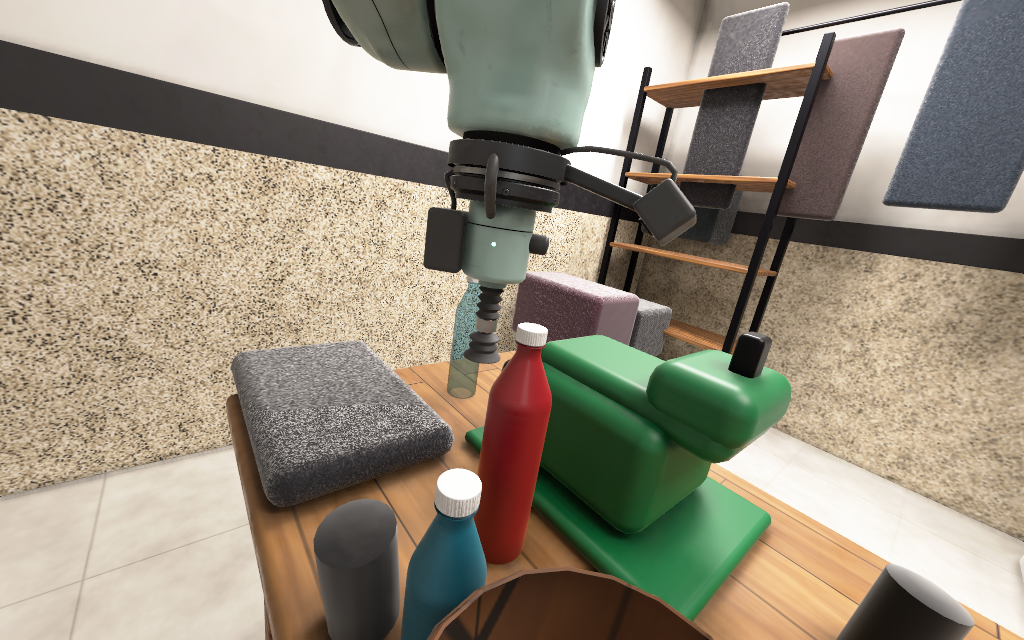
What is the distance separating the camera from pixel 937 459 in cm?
213.3

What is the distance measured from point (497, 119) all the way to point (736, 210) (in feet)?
10.361

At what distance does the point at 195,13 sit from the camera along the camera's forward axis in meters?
1.308

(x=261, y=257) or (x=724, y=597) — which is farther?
(x=261, y=257)

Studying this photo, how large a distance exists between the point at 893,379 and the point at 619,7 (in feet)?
9.278

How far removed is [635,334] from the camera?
2.387 meters

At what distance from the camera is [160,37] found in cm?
127.5

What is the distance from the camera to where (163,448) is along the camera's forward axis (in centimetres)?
156.6

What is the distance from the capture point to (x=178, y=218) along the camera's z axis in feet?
4.529

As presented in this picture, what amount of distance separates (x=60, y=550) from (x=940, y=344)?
3.884 metres

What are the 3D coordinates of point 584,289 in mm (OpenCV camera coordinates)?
(391, -164, 2064)

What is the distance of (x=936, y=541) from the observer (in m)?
1.829

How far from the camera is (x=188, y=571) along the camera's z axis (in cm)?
117.1

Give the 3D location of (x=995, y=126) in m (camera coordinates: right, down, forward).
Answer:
(2.057, -0.823, 1.628)

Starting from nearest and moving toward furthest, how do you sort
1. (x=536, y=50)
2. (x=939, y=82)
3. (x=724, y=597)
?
(x=536, y=50) < (x=724, y=597) < (x=939, y=82)

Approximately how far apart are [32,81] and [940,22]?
12.932ft

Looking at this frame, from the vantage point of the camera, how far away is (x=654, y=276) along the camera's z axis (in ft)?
10.976

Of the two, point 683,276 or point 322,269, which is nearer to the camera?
point 322,269

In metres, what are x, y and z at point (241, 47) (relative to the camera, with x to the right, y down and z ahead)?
(-0.993, -1.000, 1.406)

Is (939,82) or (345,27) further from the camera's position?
(939,82)

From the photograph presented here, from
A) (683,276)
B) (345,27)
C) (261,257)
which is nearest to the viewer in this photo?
(345,27)

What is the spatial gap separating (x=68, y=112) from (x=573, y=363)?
1686 millimetres

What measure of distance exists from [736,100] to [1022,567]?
8.702 feet
